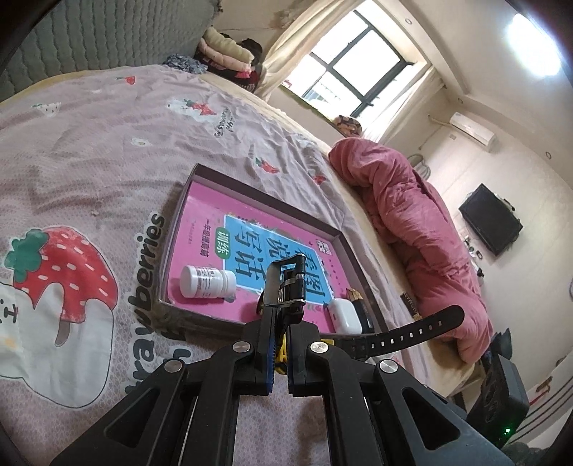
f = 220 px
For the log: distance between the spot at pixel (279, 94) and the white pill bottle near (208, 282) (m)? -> roughly 2.989 m
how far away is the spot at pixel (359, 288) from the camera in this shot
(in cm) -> 35.6 cm or so.
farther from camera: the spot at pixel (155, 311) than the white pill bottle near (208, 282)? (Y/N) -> N.
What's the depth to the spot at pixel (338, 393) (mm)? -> Maybe 54 mm.
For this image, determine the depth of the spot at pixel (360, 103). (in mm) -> Approximately 3118 mm.
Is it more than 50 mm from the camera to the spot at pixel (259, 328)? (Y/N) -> Y.
